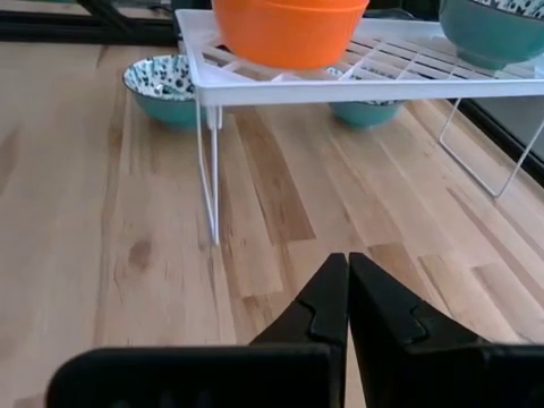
[request] farther from camera: point (453, 279) or point (499, 204)?
[reply] point (499, 204)
[request] How far does the camera sit from point (342, 95) (millimetres)? Digits only.
[reply] 251
[request] How far do you reckon point (499, 204) is from point (426, 62) (millimetres)? Digits only.
[reply] 204
